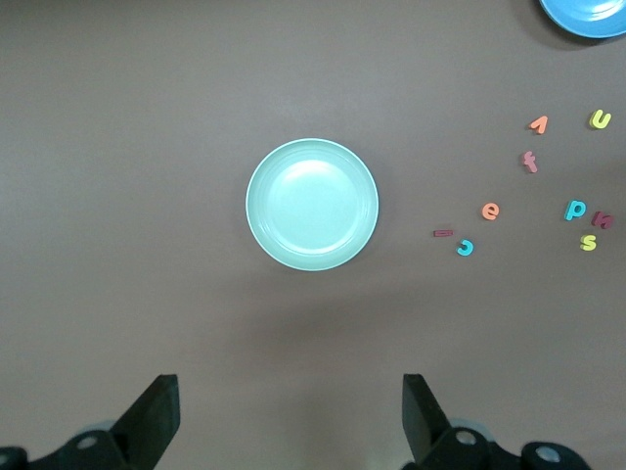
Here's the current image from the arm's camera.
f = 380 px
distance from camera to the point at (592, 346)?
61.9 centimeters

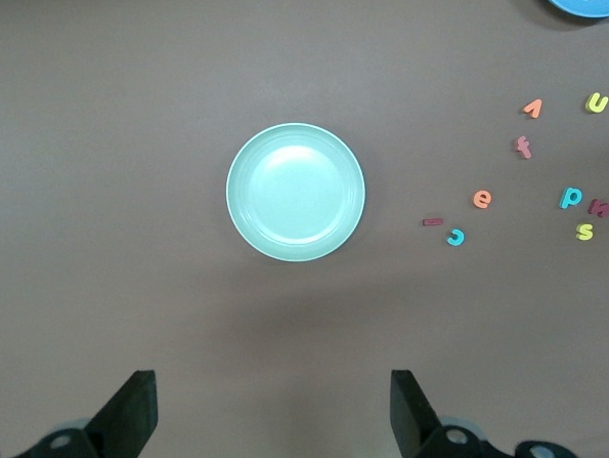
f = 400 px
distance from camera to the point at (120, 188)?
58.7 centimeters

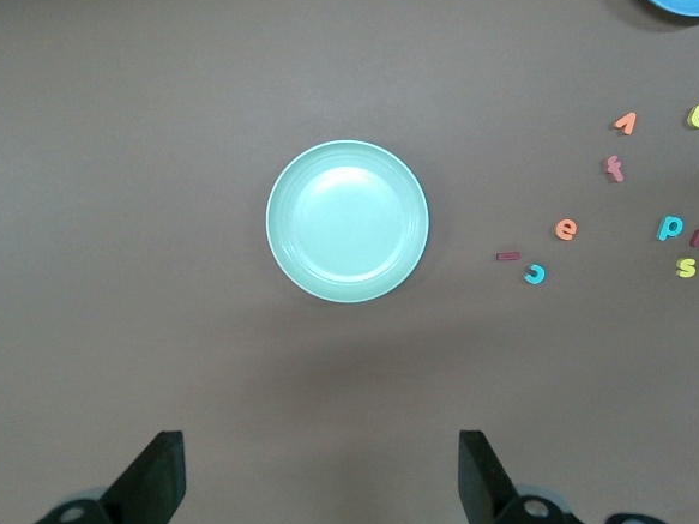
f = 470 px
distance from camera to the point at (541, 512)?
10.1 centimeters

